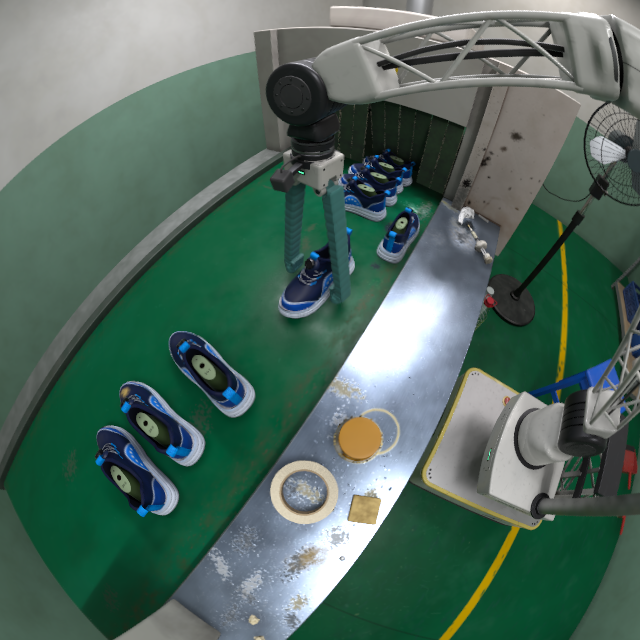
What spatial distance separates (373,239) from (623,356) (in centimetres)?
233.0

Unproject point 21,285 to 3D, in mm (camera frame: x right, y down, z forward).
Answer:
(-1392, -161, 740)

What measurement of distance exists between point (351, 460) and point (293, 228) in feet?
1.437

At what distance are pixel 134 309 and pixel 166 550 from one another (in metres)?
0.601

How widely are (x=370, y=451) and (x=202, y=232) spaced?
751mm

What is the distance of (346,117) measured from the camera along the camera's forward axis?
0.768m

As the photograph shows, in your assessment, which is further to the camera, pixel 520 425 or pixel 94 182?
pixel 94 182

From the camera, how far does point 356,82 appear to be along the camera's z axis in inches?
8.34

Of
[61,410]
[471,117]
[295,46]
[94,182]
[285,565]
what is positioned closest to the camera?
[285,565]

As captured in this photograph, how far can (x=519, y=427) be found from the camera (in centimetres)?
66.9

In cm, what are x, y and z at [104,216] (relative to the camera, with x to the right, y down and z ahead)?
(-109.2, -52.4, 103.6)

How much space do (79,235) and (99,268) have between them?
0.790ft

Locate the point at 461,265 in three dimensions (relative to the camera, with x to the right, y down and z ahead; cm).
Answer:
(37.5, -14.4, 65.9)

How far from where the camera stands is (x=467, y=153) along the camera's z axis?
0.640 metres

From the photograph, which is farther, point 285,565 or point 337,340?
point 337,340

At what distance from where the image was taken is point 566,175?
163.4 cm

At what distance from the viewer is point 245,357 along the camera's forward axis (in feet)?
1.894

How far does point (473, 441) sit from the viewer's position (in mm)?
861

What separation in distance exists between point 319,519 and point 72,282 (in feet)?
5.018

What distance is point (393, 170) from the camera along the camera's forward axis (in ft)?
2.655

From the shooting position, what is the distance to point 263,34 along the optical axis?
0.557m

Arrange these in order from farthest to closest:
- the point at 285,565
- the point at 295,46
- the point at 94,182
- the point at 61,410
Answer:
the point at 94,182 > the point at 295,46 > the point at 61,410 > the point at 285,565

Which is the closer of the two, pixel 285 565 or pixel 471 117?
pixel 285 565
